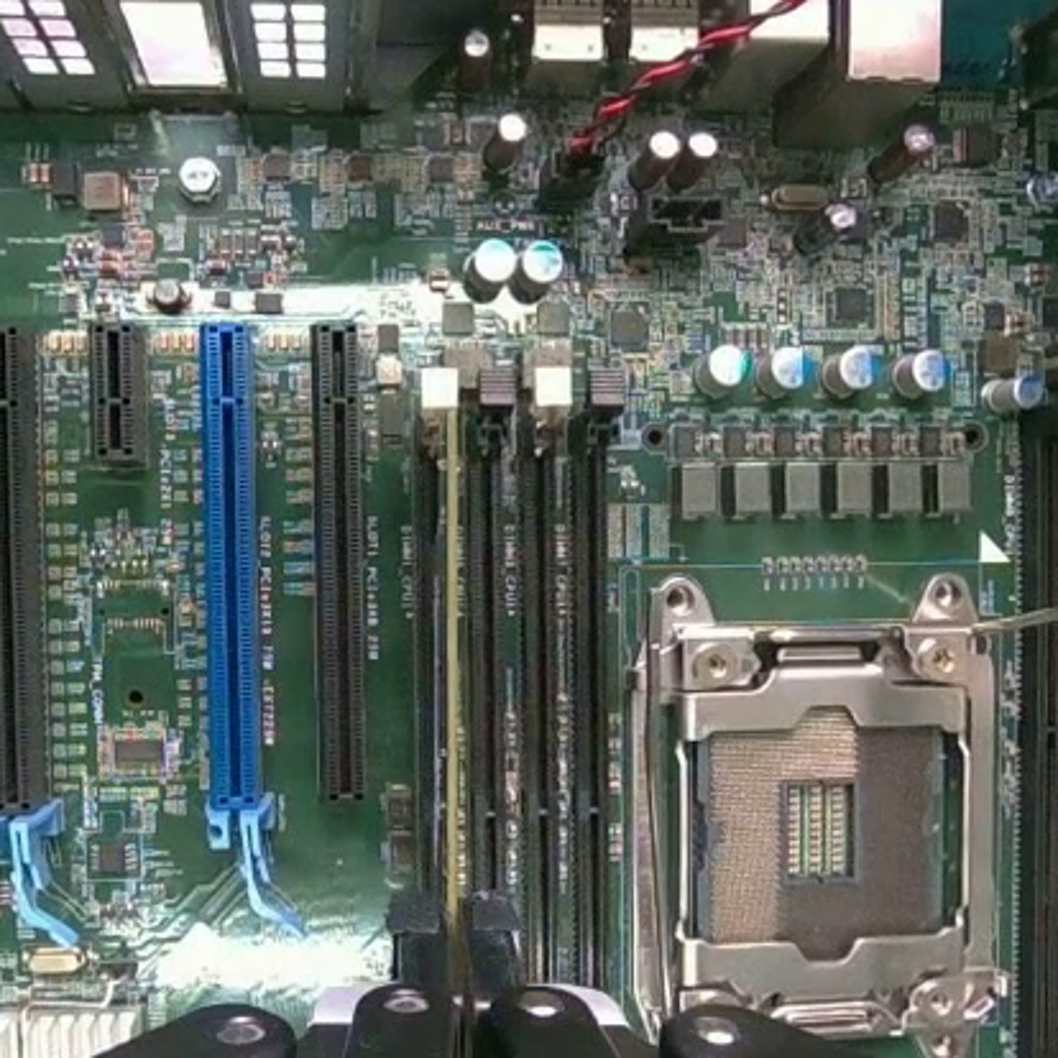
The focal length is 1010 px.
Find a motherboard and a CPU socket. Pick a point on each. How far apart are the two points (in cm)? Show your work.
Motherboard: pixel (338, 525), depth ~ 19.2 cm
CPU socket: pixel (816, 757), depth ~ 20.1 cm
Offset across the image ~ 10.6 cm
Depth offset = 20.1 - 19.2 = 0.9 cm
Total distance = sqrt(offset across the image**2 + depth offset**2) = sqrt(10.6**2 + 0.9**2) = 10.6 cm
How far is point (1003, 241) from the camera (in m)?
0.204
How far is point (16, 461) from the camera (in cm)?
18.9
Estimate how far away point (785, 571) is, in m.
0.202
